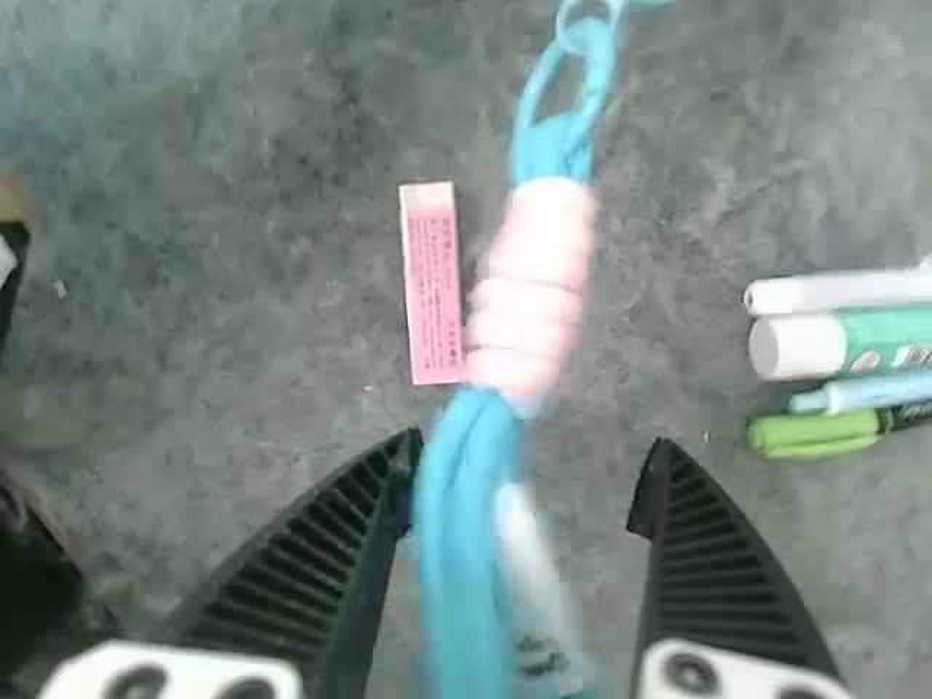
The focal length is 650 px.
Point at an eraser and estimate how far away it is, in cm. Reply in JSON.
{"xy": [433, 284], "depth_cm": 19.2}
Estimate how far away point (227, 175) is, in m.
0.197
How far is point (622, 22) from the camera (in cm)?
19.7
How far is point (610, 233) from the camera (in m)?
0.208
